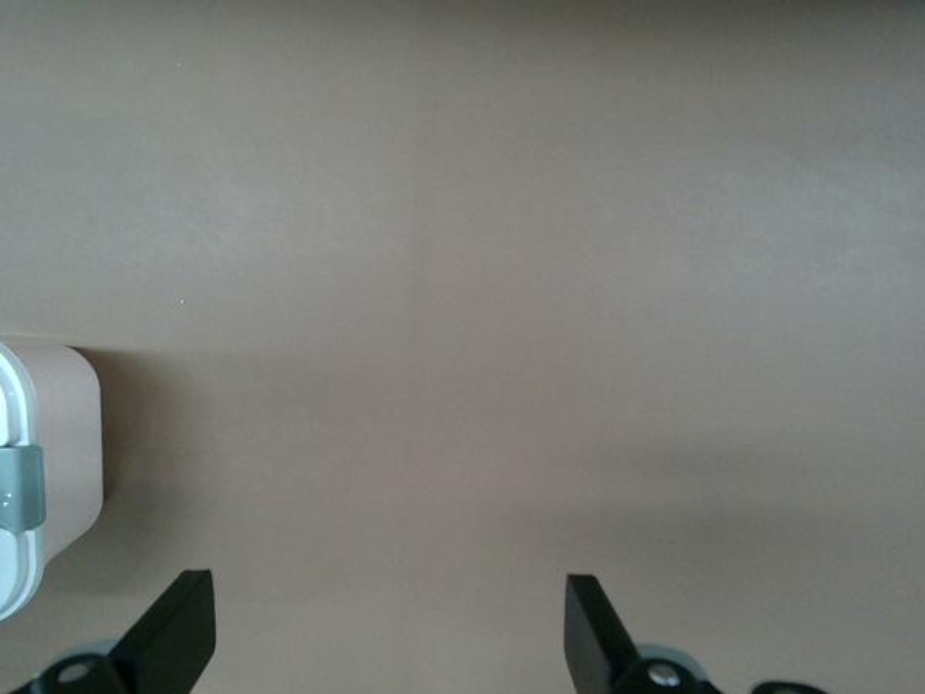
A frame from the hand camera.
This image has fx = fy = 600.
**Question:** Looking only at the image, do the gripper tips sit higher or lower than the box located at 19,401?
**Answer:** The gripper tips are lower in the image.

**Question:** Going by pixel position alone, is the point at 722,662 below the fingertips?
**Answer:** Yes.

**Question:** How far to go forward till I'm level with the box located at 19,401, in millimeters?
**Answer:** Around 289 mm forward.

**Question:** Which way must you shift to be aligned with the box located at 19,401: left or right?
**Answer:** Confirmed: left.

